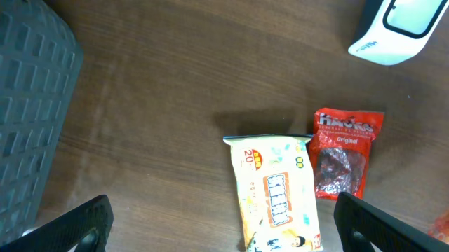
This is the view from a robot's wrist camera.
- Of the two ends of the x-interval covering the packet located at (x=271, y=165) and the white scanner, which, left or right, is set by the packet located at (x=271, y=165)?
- Left
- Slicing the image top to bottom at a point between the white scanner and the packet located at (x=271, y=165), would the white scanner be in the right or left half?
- Right
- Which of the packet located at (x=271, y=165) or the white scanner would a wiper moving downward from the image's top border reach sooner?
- The white scanner
